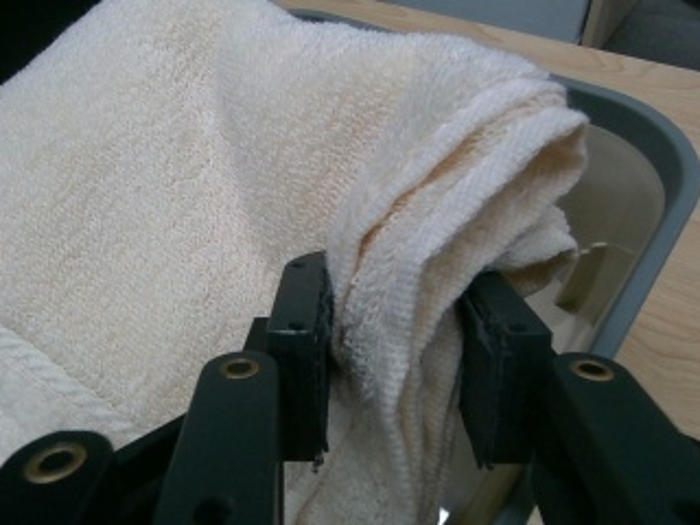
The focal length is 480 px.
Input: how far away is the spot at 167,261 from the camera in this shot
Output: 3.9 inches.
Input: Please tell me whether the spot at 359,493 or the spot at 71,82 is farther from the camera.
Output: The spot at 71,82.
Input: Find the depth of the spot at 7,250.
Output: 4.2 inches.
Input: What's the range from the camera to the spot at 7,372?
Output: 3.9 inches.
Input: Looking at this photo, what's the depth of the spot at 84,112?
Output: 4.4 inches.
